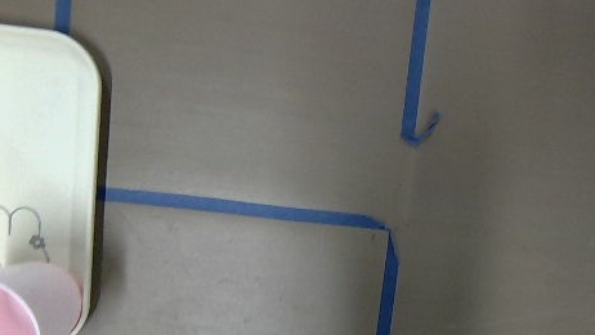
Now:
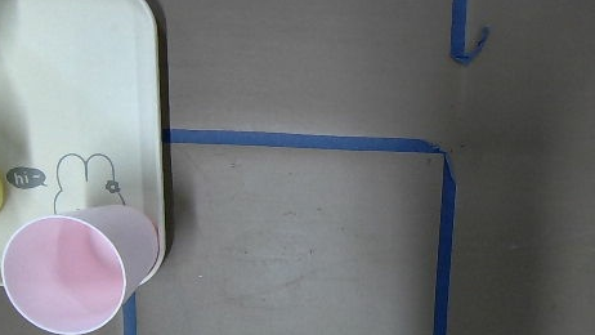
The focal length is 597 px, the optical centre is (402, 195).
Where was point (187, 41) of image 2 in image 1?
[132, 100]
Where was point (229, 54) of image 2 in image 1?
[176, 116]
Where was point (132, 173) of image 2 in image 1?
[60, 230]
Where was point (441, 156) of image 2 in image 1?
[385, 233]
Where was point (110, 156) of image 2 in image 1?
[37, 210]
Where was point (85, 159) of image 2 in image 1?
[10, 211]
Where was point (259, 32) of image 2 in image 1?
[209, 97]
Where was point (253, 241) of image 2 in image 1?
[184, 307]
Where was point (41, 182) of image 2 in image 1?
out of view
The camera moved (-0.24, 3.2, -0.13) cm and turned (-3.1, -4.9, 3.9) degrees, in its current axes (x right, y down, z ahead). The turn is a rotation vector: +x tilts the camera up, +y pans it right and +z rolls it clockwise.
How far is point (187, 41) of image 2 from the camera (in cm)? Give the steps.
In image 1: (132, 100)
Lens distortion: small
Without the rotation = (132, 100) rotated by (3.1, 4.9, -3.9) degrees = (183, 87)
Shift in y = 87 - 41 = 46 px
Pixels from centre = 87 - 195 = -108 px
Depth = (focal length × move down - pixels from centre × move ahead) / shift = (597 × 3.2 - (-108) × (-0.13)) / 46 = (1910.4 - 14.04) / 46 = 1896.36 / 46 = 41.2 cm
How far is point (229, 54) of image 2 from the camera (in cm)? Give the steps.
In image 1: (176, 116)
Lens distortion: small
Without the rotation = (176, 116) rotated by (3.1, 4.9, -3.9) degrees = (225, 99)
Shift in y = 99 - 54 = 45 px
Pixels from centre = 99 - 195 = -96 px
Depth = (focal length × move down - pixels from centre × move ahead) / shift = (597 × 3.2 - (-96) × (-0.13)) / 45 = (1910.4 - 12.48) / 45 = 1897.92 / 45 = 42.2 cm
